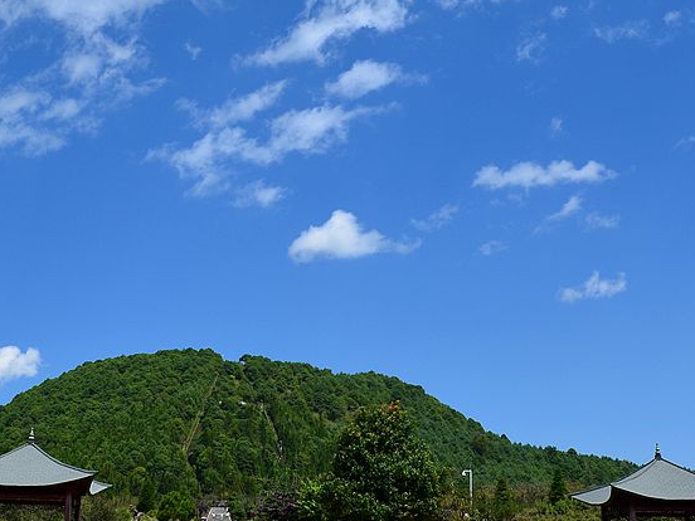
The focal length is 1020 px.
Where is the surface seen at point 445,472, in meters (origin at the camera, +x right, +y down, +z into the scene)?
(2.11, 4.66, 22.80)

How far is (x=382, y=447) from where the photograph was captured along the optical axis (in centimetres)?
2232

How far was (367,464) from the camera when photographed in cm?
2211

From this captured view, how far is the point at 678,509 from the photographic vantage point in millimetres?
37851

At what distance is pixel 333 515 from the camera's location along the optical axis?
22780 mm

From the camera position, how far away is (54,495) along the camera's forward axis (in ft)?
128

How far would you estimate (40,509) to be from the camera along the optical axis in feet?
188

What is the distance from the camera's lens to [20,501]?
1538 inches

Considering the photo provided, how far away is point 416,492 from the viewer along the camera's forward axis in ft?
72.4

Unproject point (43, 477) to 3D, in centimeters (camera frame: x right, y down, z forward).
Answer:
(-1179, 841, 3919)

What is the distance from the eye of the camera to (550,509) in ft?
220
